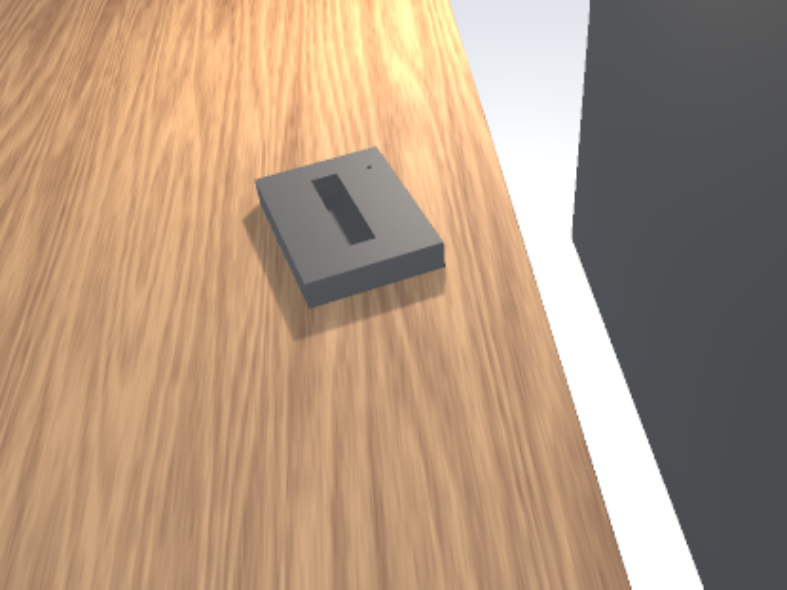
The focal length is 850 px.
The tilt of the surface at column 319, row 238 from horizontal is 0 degrees.
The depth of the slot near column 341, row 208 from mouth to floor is 1.1 inches.
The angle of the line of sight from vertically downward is 49 degrees.
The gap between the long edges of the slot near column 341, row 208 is 1.2 inches.
